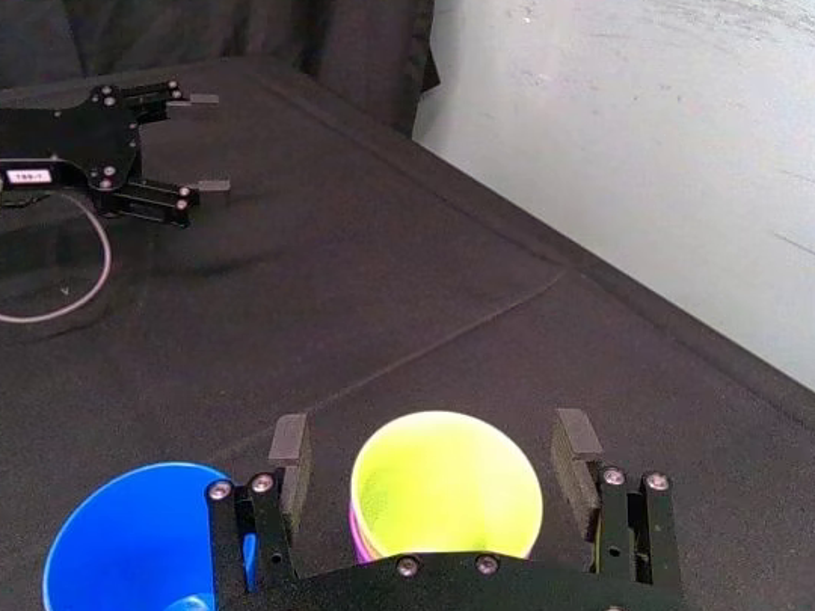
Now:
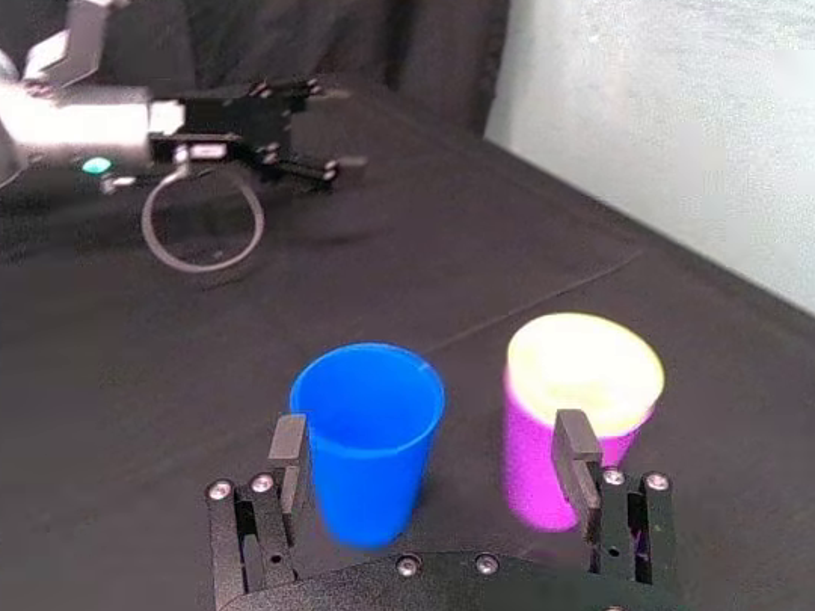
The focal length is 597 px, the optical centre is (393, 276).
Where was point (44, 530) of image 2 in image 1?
out of view
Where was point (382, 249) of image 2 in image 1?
[267, 278]
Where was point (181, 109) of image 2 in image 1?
out of view
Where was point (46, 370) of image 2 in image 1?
out of view
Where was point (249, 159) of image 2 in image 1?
[84, 184]
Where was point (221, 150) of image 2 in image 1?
[45, 174]
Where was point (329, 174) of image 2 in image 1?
[183, 202]
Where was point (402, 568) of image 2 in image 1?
on the gripper
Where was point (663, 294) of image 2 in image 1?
[584, 328]
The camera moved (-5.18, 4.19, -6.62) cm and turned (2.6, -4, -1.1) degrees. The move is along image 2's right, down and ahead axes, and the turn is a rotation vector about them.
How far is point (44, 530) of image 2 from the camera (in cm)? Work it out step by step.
In image 1: out of view, so can't triangulate
Depth: about 28.3 cm
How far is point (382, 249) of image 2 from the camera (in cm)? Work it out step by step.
In image 1: (267, 278)
Lens distortion: small
Corrected for the turn = (267, 278) rotated by (-2.6, 4, 1.1) degrees = (310, 303)
Shift in x = 310 - 382 = -72 px
Pixels from centre = 310 - 393 = -83 px
Depth = (focal length * move right - pixels from centre * move ahead) / shift = (597 * (-5.18) - (-83) * (-6.62)) / (-72) = (-3092.46 - 549.46) / (-72) = -3641.92 / (-72) = 50.6 cm
